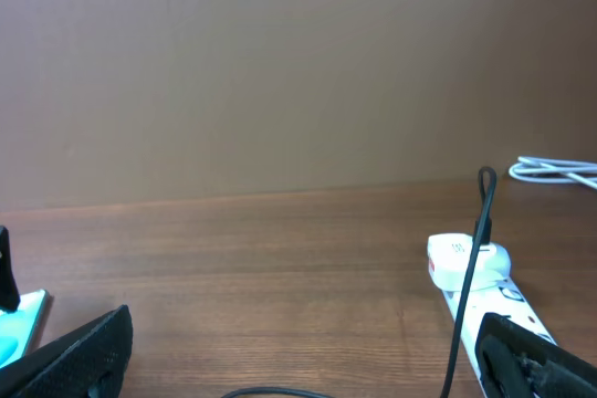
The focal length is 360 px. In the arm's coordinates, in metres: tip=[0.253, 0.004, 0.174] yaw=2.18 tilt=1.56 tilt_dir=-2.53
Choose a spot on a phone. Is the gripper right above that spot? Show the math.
Phone: at (0, 335)
Where the gripper would land: below the image
Offset right in the image ≈ -0.333 m
Offset up in the image ≈ 0.198 m
Image right, in the arm's axes = (cos(yaw), sin(yaw)) = (cos(2.18), sin(2.18)) = (-0.572, 0.820)
Image up, in the arm's axes = (-sin(yaw), cos(yaw)) = (-0.820, -0.572)
Move = offset right × image right + offset up × image up = -0.333 × (-0.572, 0.820) + 0.198 × (-0.820, -0.572) = (0.028, -0.386) m
Target = tip + move = (0.253, 0.004) + (0.028, -0.386) = (0.281, -0.382) m
Length of the move = √(0.028² + (-0.386)²) = 0.387 m
Lined up (within 0.02 m)? 0.387 ≥ 0.02, so no
